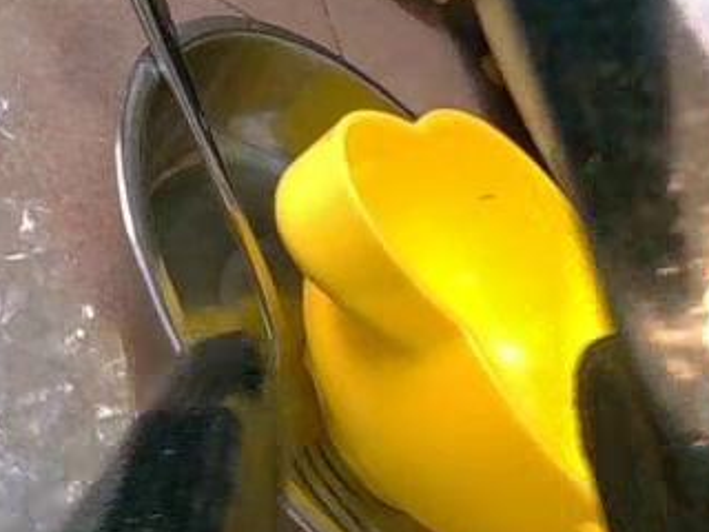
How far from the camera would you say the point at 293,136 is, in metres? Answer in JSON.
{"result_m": 0.256}

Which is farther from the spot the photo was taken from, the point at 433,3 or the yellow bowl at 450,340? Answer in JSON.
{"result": "point at 433,3"}

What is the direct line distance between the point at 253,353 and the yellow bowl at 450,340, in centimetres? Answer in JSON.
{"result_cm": 8.0}

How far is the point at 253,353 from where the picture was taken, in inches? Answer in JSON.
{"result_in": 3.6}

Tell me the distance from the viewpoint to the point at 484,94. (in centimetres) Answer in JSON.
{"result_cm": 43.6}

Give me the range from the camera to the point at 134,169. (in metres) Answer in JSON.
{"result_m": 0.160}

